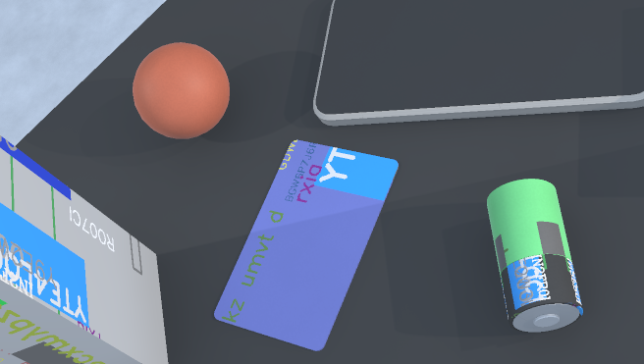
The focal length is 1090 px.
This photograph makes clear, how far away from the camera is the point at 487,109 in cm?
43.6

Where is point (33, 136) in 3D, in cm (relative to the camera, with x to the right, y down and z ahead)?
(-14.3, -2.2, 54.3)

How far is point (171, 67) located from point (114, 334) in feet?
0.394

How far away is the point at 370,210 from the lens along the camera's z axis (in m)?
0.444

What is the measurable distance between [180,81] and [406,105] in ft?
0.320

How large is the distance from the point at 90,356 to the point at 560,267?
7.03 inches

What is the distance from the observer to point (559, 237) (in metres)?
0.385

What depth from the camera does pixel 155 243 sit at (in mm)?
482

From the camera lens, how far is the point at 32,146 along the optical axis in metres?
0.540

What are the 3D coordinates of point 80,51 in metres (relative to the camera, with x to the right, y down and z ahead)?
(-0.362, -0.196, 1.645)

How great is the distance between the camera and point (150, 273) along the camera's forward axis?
0.465 m

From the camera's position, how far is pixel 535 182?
394 millimetres

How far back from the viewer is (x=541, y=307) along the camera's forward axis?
37.1 cm

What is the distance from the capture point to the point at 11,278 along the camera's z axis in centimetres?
36.3

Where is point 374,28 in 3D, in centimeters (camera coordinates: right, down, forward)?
(2.3, -6.7, 47.7)
